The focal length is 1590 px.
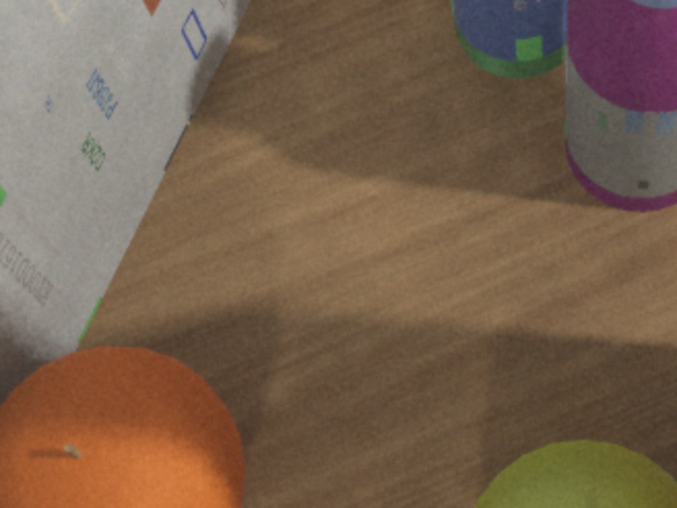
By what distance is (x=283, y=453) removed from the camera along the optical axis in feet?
1.790

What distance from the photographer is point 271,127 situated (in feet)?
1.917

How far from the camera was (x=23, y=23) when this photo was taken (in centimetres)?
44.2

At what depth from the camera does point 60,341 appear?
21.66 inches

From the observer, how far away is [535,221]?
1.837 feet
